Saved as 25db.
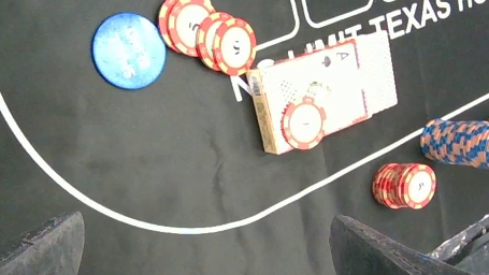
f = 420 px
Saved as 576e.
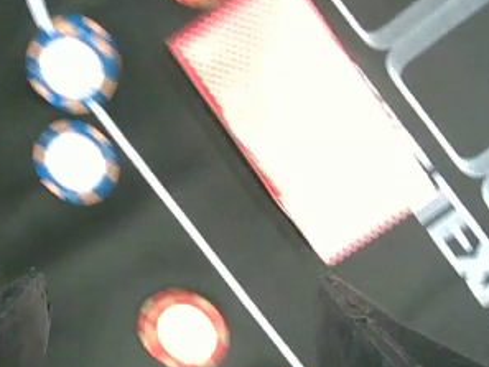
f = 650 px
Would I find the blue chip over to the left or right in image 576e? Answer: left
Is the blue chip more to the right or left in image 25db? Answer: left
